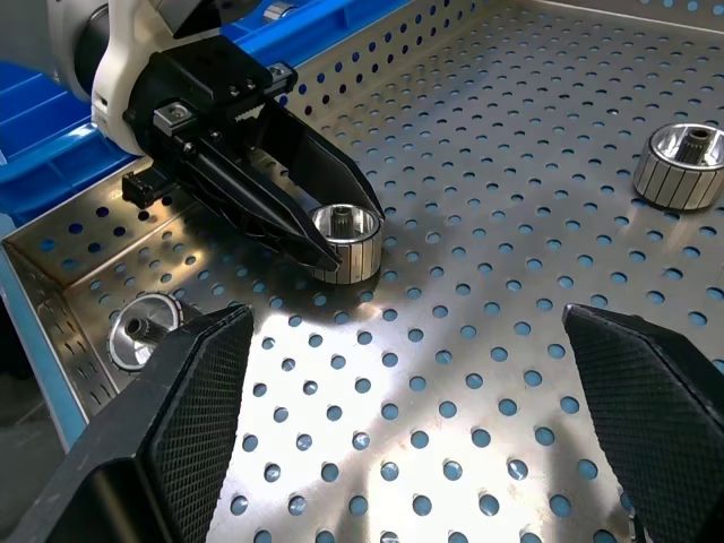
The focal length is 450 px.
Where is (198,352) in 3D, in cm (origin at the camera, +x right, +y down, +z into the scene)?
(-2.6, 1.3, 7.4)

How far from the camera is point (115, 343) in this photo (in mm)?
186

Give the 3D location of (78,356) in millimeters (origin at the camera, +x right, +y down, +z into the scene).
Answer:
(-117, 36, 187)

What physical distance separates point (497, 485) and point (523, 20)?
0.342m

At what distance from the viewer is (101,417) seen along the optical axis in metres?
0.061

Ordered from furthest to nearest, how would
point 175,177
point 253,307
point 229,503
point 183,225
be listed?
point 183,225 > point 253,307 > point 175,177 > point 229,503

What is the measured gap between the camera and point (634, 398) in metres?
0.076

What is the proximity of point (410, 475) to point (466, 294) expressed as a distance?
80mm

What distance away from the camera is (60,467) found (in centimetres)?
5.5

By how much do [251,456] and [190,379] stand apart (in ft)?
0.364

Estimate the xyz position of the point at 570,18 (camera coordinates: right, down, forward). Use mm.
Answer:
(163, -192, 331)

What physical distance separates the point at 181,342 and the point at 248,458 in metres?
0.106

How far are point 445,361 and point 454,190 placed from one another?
100 mm

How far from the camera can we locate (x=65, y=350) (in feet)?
0.584

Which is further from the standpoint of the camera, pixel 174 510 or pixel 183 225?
pixel 183 225

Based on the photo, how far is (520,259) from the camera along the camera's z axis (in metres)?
0.200

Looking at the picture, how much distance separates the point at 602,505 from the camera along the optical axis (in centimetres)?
13.7

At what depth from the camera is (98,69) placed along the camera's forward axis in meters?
0.170

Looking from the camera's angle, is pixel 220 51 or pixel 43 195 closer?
pixel 220 51

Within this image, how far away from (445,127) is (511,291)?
12.7 centimetres

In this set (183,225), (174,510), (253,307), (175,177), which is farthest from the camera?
(183,225)

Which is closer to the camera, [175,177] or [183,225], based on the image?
[175,177]

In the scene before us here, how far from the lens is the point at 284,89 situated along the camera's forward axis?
0.671 ft
